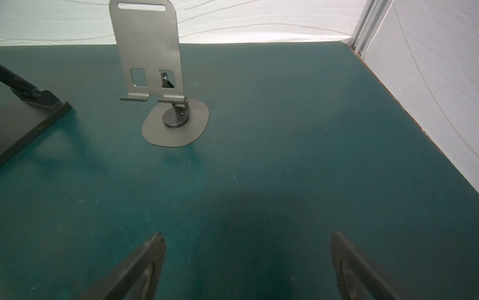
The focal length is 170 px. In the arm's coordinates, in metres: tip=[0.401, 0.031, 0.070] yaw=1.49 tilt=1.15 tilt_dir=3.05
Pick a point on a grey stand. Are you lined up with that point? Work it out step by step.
Grey stand: at (145, 27)
Spot straight below the gripper: (243, 257)
Gap right in the picture ≈ -0.091 m
Gap up in the picture ≈ 0.154 m
Picture right, in the arm's axes = (cos(yaw), sin(yaw)) = (cos(1.49), sin(1.49)) = (0.081, 0.997)
Picture up, in the arm's axes = (-sin(yaw), cos(yaw)) = (-0.997, 0.081)
Move = gap right × picture right + gap up × picture up = -0.091 × (0.081, 0.997) + 0.154 × (-0.997, 0.081) = (-0.161, -0.078) m
Goal = tip + move = (0.401, 0.031) + (-0.161, -0.078) = (0.240, -0.047) m
Distance to move = √((-0.161)² + (-0.078)²) = 0.179 m
Lined up (within 0.02 m)? 0.179 ≥ 0.02, so no
